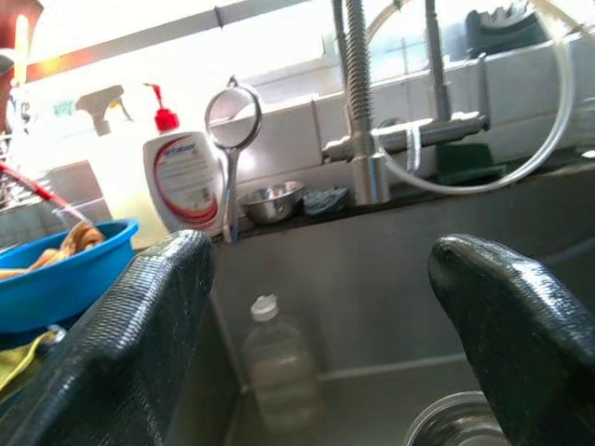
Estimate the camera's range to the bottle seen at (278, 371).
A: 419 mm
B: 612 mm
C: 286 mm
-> A
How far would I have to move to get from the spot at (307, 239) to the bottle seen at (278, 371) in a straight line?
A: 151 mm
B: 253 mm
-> A
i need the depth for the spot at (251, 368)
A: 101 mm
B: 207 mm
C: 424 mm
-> C
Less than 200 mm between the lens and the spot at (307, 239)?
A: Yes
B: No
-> B
